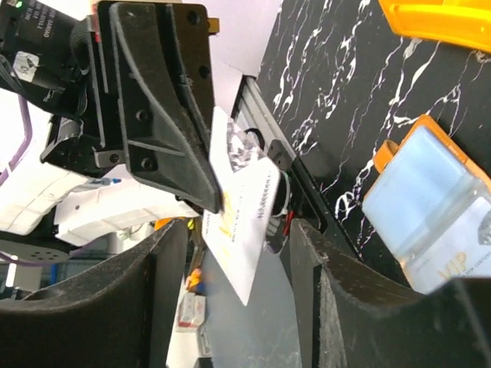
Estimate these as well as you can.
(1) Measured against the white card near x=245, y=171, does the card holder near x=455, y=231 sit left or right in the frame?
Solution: right
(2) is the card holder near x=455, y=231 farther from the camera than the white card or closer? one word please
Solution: farther
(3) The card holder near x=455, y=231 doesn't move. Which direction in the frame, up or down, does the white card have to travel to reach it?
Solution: down
